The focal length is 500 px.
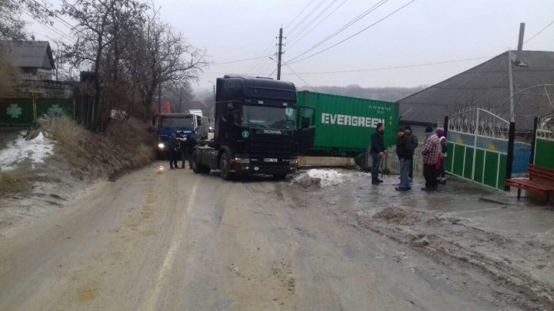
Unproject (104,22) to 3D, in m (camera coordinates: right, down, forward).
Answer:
(-8.49, -6.54, 24.48)

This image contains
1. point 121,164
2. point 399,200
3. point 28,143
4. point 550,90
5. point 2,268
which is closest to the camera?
point 2,268

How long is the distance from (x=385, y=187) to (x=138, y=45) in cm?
2183

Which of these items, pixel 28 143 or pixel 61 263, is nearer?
pixel 61 263

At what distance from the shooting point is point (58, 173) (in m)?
14.3

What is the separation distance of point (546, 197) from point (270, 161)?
912cm

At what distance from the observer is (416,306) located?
5.38 m

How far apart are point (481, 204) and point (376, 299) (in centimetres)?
628

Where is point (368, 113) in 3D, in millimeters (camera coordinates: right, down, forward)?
(4682, -2155, 25359)

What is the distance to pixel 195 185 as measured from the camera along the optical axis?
16438mm

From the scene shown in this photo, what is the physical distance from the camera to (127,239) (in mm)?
8258

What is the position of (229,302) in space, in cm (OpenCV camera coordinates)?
(-51, 159, 538)

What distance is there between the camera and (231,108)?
1708cm

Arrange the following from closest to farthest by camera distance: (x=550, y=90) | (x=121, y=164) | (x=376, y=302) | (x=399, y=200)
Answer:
(x=376, y=302)
(x=399, y=200)
(x=121, y=164)
(x=550, y=90)

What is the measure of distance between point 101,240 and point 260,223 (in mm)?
3043

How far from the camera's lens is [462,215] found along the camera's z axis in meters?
9.73

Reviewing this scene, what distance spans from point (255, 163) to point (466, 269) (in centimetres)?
1107

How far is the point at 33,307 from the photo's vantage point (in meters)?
5.21

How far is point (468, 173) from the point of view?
46.2 feet

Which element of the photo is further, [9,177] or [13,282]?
[9,177]

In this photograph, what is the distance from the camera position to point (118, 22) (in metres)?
25.4

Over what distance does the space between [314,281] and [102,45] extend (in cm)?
2203
